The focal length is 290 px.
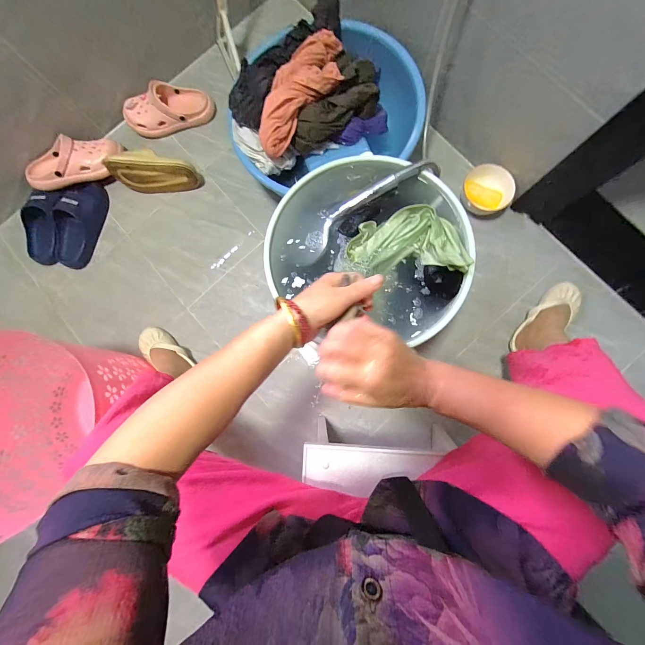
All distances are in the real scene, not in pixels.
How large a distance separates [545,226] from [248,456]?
103.5 cm

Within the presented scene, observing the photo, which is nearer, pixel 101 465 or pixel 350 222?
pixel 101 465

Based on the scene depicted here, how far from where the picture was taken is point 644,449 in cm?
21.5

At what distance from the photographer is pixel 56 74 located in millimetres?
798

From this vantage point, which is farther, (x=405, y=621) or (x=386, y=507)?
(x=386, y=507)

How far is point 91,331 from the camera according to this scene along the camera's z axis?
915 millimetres

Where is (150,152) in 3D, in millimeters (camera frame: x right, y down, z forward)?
(-493, -488, 831)

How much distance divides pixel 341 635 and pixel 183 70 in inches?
55.79

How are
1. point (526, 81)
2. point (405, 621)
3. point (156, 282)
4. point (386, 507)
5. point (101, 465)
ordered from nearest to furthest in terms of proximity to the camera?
point (405, 621) < point (101, 465) < point (386, 507) < point (526, 81) < point (156, 282)

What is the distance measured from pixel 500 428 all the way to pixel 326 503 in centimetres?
28.9

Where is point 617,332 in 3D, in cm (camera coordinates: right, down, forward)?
(76.5, 2.5, 74.8)

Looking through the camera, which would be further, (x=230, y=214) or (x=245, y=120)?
(x=230, y=214)

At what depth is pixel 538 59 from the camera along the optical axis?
0.55 meters

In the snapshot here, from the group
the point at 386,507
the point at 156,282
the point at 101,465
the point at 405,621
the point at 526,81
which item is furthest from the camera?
the point at 156,282

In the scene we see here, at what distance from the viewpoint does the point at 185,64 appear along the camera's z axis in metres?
0.98

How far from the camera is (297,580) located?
0.20 meters

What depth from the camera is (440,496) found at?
1.311ft

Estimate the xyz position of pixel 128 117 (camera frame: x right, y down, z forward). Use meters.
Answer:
(-0.611, -0.645, 0.911)

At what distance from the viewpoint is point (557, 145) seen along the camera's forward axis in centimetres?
61.9

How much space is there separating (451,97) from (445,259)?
0.60m

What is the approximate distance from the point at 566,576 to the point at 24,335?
1.09m

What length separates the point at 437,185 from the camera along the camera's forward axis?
0.49m

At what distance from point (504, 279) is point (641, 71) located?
1.436 feet
